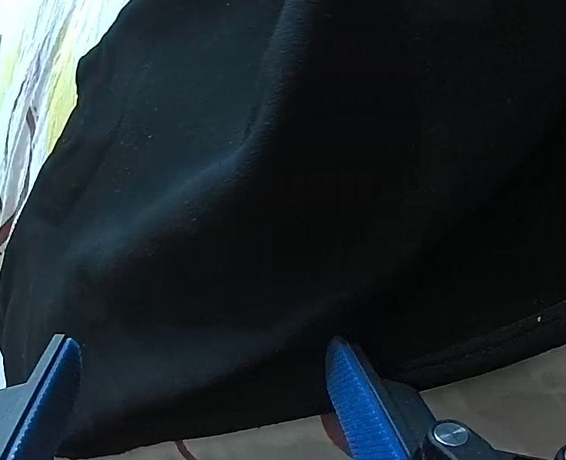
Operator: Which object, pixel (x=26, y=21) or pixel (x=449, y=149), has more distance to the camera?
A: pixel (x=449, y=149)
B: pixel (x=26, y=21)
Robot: B
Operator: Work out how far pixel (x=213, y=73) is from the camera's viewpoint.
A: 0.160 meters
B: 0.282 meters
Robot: A
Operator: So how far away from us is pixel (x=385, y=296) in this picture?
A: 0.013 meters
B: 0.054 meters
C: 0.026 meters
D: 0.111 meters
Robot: D
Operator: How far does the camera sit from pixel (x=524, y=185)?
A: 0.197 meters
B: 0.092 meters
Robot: B
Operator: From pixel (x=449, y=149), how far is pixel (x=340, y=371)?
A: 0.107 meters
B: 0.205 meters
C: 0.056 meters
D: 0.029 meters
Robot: C
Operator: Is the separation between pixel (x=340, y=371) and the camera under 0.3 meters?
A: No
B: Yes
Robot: B
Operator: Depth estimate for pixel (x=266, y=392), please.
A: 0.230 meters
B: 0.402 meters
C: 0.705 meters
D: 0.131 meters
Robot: D
